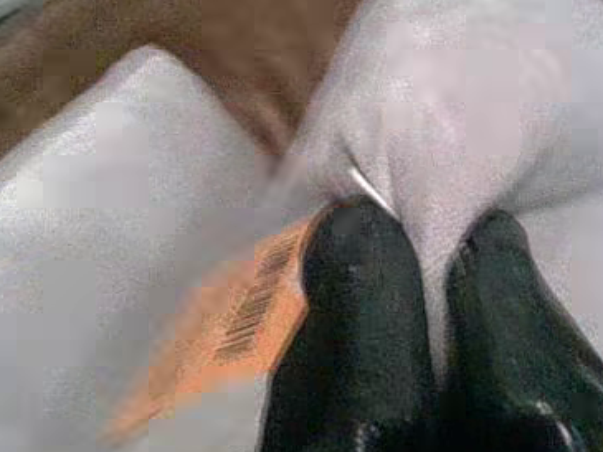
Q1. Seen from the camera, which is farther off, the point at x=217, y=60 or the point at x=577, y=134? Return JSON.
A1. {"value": "point at x=217, y=60"}

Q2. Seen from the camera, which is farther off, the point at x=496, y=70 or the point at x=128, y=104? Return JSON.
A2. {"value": "point at x=128, y=104"}

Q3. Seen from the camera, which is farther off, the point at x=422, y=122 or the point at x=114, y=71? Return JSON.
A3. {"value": "point at x=114, y=71"}

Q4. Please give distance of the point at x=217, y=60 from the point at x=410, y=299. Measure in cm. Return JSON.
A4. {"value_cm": 42.7}

